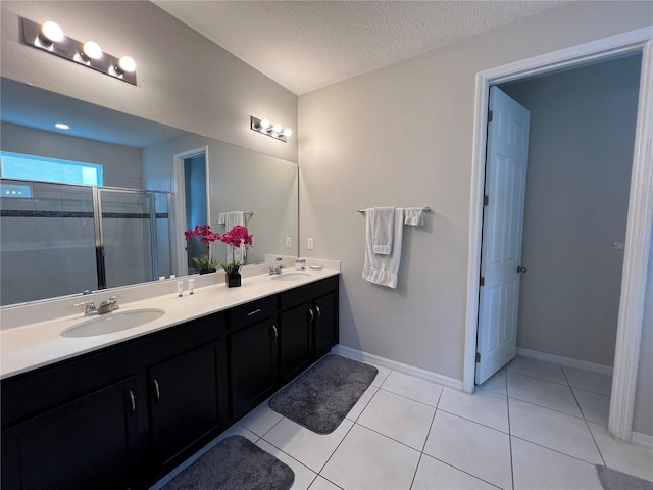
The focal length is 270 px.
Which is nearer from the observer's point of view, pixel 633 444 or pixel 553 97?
pixel 633 444

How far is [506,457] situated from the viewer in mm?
1532

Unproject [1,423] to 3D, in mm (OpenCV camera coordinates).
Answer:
(-1069, 586, 878)

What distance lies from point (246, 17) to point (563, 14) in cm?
201

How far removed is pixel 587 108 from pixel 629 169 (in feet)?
2.02

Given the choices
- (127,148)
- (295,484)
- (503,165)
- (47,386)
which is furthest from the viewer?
(503,165)

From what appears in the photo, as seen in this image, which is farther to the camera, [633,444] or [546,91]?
[546,91]

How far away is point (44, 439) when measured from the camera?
0.98 metres

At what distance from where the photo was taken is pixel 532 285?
103 inches

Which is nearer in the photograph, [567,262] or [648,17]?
[648,17]

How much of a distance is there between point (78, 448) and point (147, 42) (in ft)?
7.14

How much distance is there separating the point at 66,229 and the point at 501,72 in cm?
286

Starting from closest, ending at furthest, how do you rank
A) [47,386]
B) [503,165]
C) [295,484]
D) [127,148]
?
[47,386] < [295,484] < [127,148] < [503,165]

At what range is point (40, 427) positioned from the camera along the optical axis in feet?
3.16

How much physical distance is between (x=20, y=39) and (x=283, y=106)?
182 centimetres

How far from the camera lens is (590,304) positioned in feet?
7.78

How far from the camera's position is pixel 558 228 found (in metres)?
2.46

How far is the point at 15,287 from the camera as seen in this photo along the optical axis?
4.15 feet

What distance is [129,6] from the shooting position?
1571 millimetres

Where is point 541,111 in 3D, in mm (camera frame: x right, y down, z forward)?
(1990, -1234, 2473)

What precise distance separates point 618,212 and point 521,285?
3.07 feet

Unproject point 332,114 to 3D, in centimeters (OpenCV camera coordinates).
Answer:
(6, -129, 264)

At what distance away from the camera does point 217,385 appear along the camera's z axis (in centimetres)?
159
